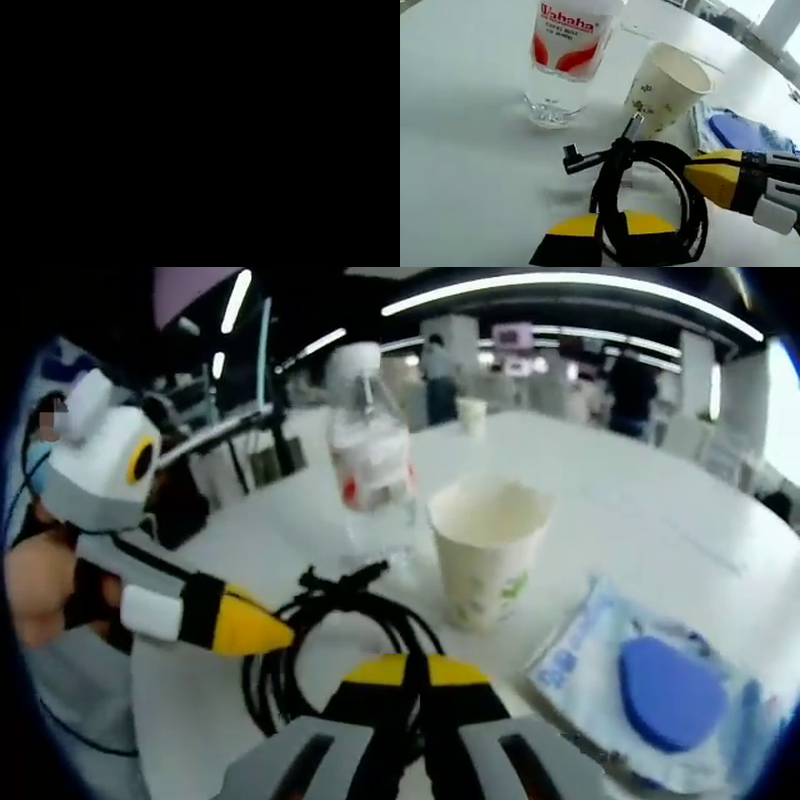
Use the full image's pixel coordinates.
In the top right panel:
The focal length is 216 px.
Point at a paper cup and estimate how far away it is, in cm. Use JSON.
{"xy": [664, 88], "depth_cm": 16.9}
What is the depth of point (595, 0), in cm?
10.9
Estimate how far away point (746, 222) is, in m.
0.189
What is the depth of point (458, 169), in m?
0.134
